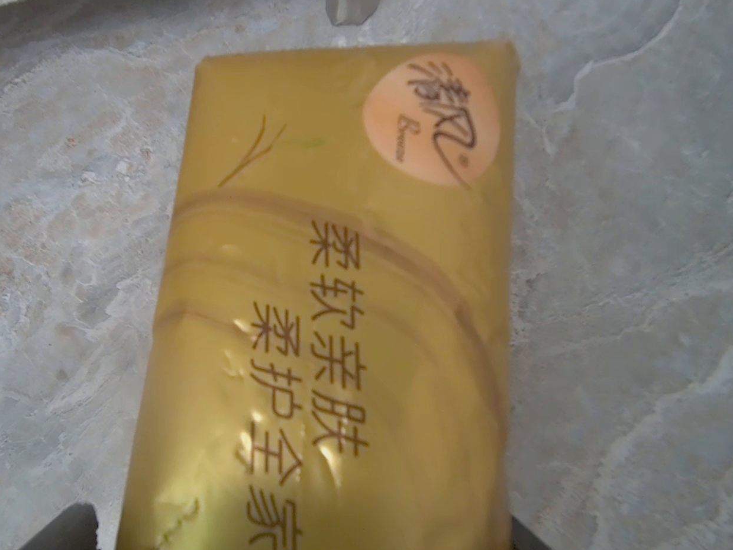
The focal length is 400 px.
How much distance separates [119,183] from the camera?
6.45 inches

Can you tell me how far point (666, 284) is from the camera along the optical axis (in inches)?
6.81

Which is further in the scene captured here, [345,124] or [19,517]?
[19,517]

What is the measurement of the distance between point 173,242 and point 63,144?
0.137 meters

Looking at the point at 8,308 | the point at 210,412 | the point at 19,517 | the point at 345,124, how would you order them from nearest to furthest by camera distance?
the point at 210,412 → the point at 345,124 → the point at 19,517 → the point at 8,308

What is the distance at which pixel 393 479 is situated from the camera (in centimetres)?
7.0

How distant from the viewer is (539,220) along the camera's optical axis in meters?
0.176

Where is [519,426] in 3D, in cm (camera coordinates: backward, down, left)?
(-15.3, 5.1, -5.2)

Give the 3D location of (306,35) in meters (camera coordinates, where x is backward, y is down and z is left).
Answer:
(-0.191, -0.105, 0.030)

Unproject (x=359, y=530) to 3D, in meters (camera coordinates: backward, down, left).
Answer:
(-0.066, 0.040, 0.002)

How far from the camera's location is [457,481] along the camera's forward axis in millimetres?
73

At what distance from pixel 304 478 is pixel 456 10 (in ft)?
0.667

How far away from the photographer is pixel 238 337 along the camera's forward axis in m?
0.074

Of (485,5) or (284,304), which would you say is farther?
(485,5)

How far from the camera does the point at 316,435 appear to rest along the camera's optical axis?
0.070m

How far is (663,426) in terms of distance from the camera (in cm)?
15.9

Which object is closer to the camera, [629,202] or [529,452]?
[529,452]

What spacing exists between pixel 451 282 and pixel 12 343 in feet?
0.581

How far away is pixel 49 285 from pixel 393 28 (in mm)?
189

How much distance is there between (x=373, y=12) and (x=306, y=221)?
0.509 ft

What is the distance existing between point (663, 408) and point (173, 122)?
0.220 meters

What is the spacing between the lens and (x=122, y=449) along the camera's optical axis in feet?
0.443

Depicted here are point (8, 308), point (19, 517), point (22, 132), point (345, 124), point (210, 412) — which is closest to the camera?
point (210, 412)
